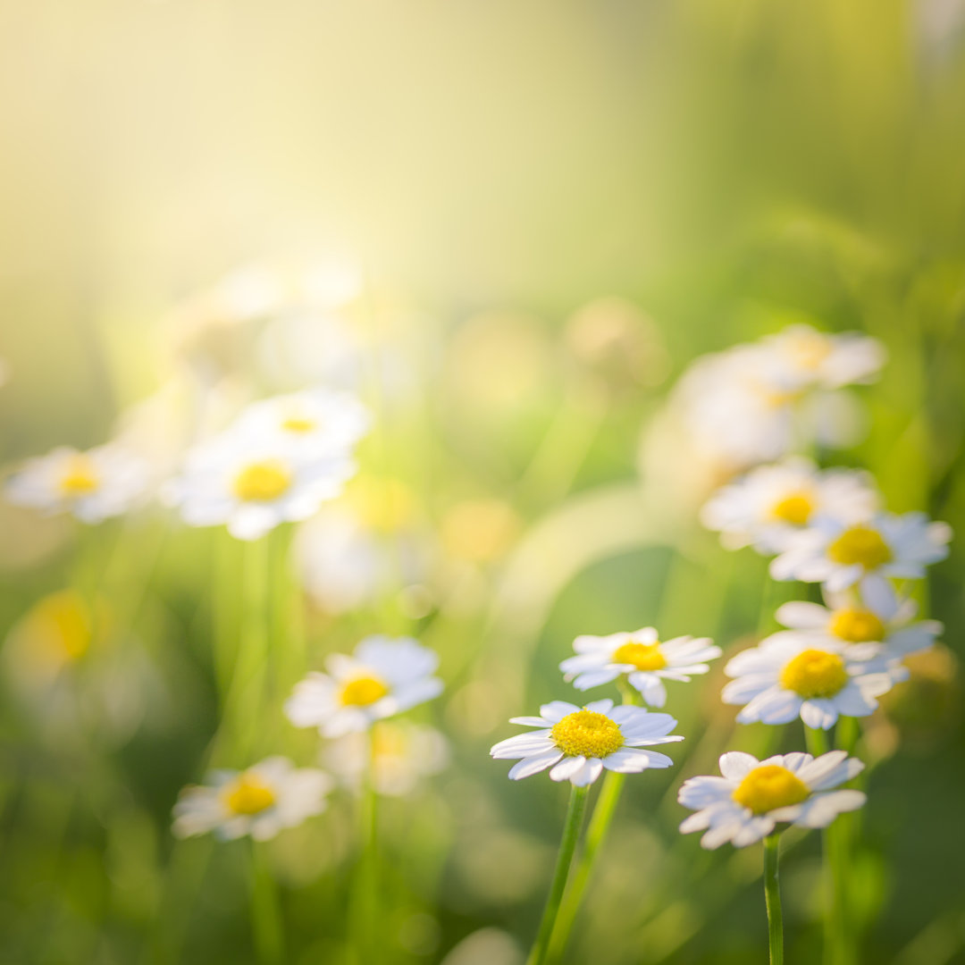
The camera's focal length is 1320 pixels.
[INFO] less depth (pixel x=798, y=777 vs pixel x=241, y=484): Pixel x=798, y=777.
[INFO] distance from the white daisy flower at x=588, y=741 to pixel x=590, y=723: 0.3cm.
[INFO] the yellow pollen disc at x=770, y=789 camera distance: 13.9cm.
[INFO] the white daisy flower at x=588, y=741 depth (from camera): 14.6cm.
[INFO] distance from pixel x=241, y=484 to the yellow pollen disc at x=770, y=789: 9.5cm.
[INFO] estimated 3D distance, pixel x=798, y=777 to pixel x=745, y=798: 0.6cm.
